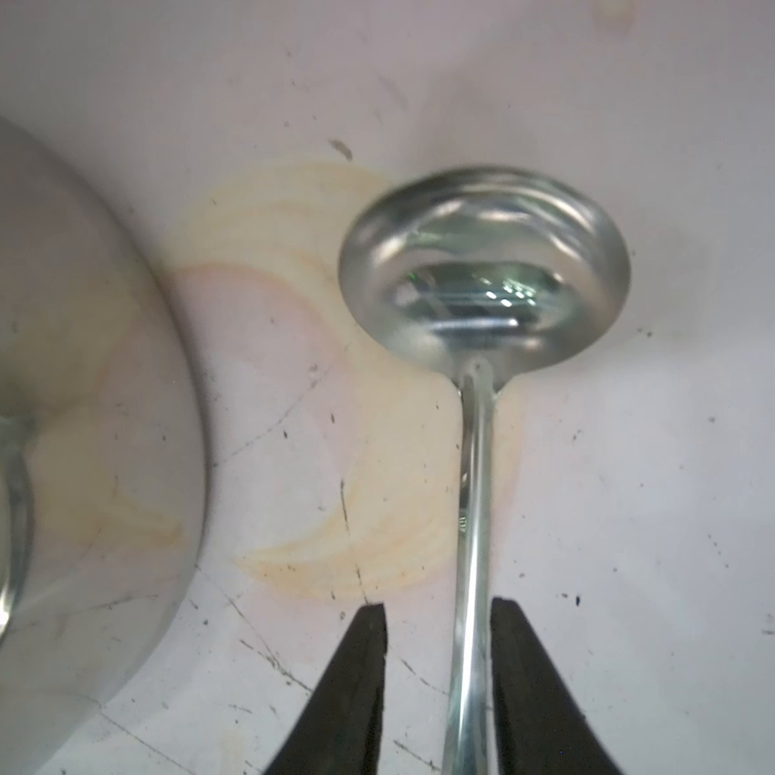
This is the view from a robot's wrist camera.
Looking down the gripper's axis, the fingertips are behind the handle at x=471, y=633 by 0.04 meters.
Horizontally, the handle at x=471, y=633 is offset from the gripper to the right.
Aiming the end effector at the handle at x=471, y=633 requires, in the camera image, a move down.
